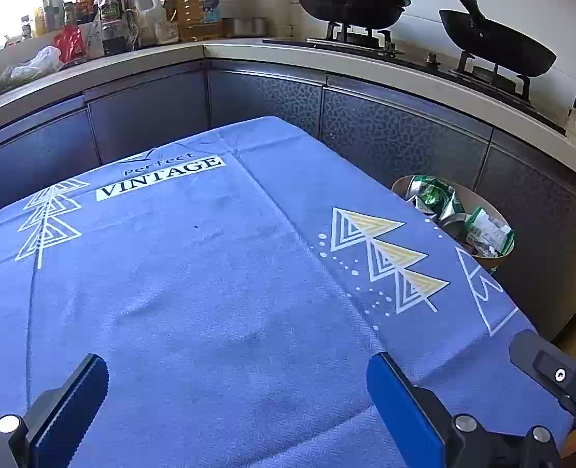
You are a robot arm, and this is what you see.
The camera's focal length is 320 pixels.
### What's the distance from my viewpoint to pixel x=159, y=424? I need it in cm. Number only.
16.0

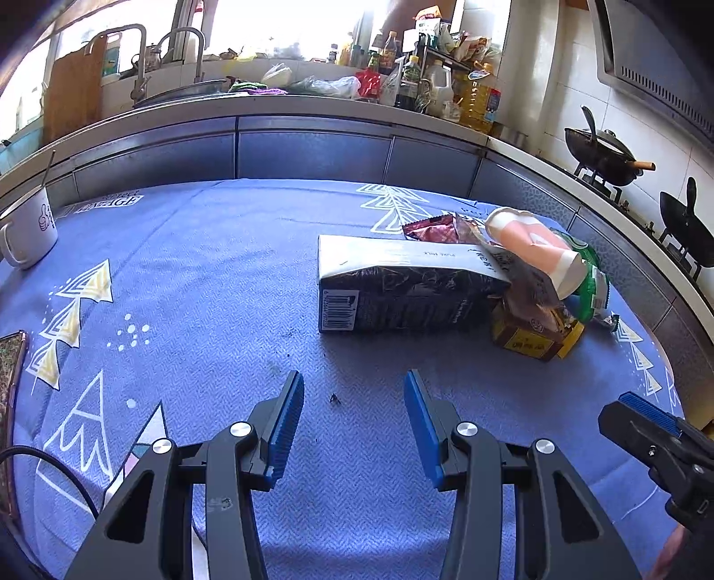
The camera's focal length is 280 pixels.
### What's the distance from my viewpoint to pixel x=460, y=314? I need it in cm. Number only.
16.6

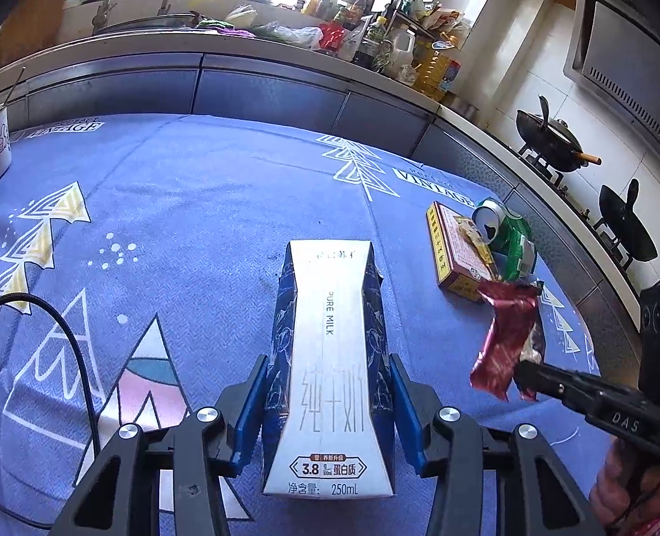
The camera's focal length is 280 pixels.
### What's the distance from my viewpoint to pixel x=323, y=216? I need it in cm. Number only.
24.3

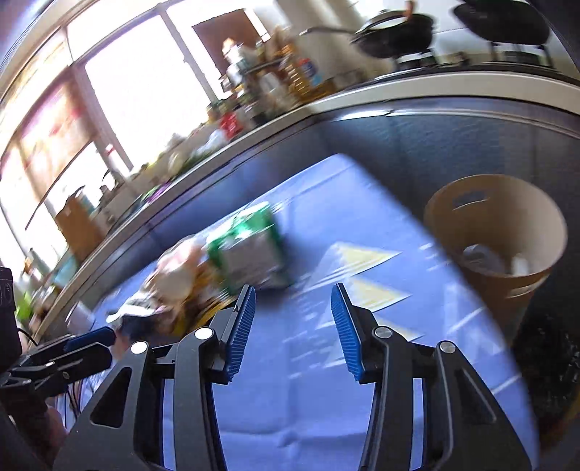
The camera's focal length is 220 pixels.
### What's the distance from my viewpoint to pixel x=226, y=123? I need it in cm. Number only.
105.6

